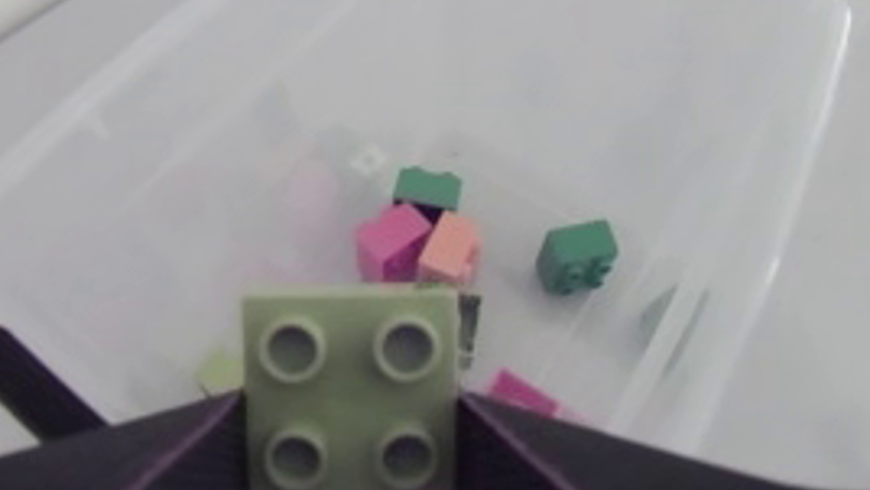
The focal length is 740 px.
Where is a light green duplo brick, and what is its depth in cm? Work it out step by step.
Pixel: (352, 391)
Endpoints: (245, 391), (456, 391)
Span in the image = 456 - 245 = 211 px
Physical span: about 3.1 cm
Distance from the camera = focal length * physical span / span in the image = 740 * 3.1 / 211 = 10.9 cm
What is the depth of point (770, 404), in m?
0.319
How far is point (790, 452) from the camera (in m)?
0.304
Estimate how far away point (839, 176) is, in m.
0.395
